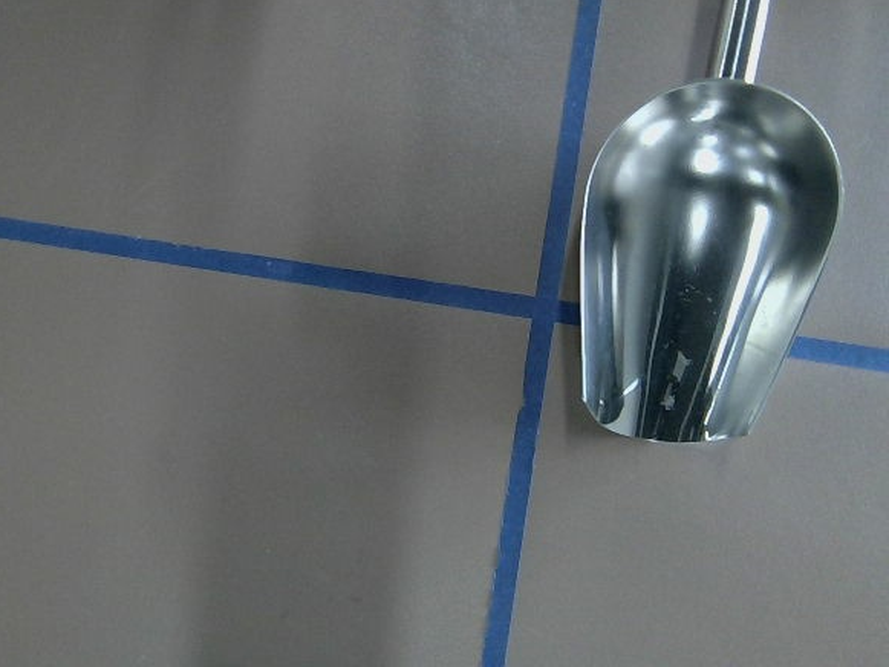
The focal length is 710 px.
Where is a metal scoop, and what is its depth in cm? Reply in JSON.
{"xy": [706, 285], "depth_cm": 28.5}
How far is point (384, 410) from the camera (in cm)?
31.7
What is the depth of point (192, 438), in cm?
32.0
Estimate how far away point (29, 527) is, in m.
0.321
